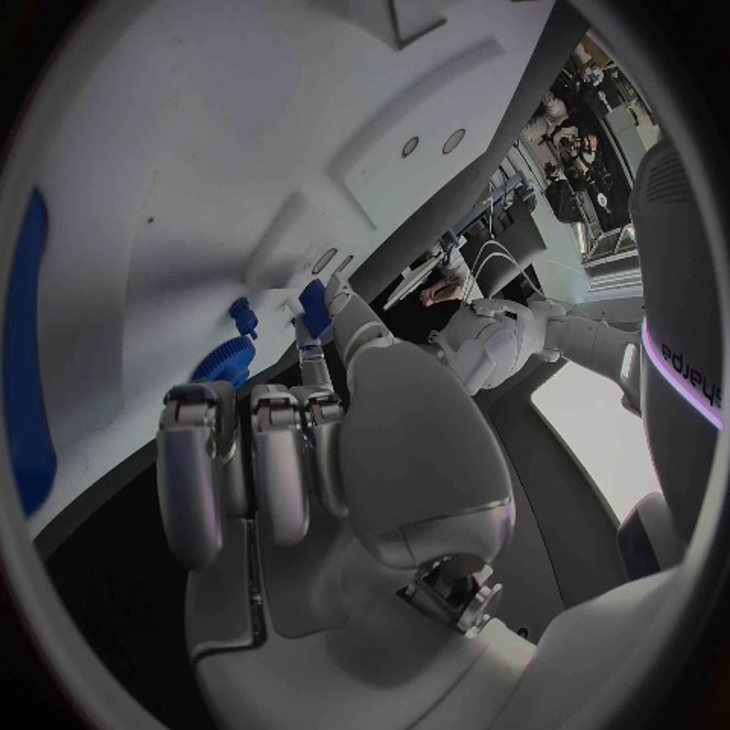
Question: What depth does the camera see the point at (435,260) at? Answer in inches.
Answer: 54.3 inches

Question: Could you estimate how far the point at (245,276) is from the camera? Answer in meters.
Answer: 0.096 meters

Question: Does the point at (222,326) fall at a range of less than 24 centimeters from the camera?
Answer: yes

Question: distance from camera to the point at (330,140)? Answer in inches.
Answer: 2.5 inches

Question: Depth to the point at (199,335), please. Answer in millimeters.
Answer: 100 millimeters

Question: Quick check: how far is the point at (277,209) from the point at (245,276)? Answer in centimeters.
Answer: 3.6 centimeters

